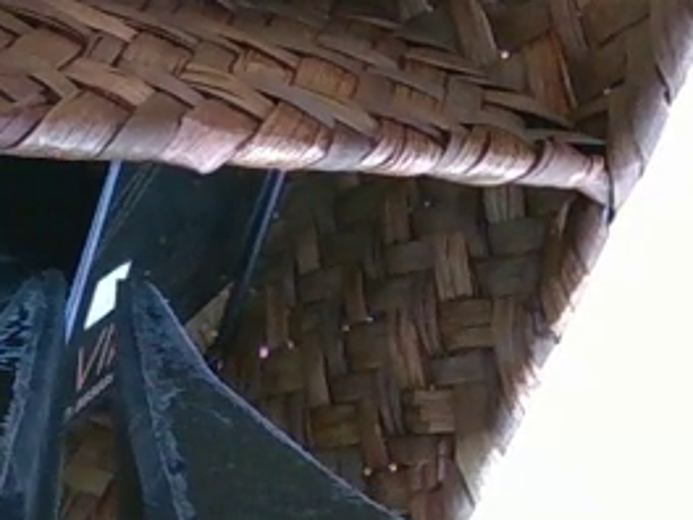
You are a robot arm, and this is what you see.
Q1. Need depth of the spot at pixel 339,497 from the camera.
A1. Maybe 83 millimeters.

Q2. How far does the spot at pixel 339,497 sit from the spot at pixel 98,77?
A2. Straight line: 69 millimeters.

Q3. What's the camera depth reading for the spot at pixel 171,479?
A3. It's about 84 millimeters away.

Q4. Okay, how far behind the spot at pixel 98,77 does the spot at pixel 363,424 sit?
A4. 81 millimeters, approximately.

Q5. If I drew a straight line from the spot at pixel 171,479 to the spot at pixel 363,424, how long would it be?
A5. Around 131 millimeters, point to point.

Q6. Range to the spot at pixel 9,479?
A6. The camera is 80 millimeters from the spot at pixel 9,479.

Q7. Give me the depth of the spot at pixel 573,403.
A7. Its depth is about 347 millimeters.

